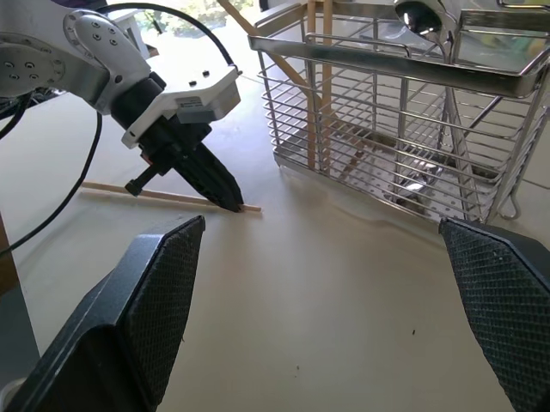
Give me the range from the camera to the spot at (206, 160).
31.1 cm.

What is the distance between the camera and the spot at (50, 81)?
26.0 cm.

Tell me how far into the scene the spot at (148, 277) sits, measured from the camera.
6.6 cm.

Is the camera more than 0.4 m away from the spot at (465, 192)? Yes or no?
No.

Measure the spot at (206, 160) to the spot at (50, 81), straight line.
13.5 cm.

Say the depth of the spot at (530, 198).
27.7 cm.

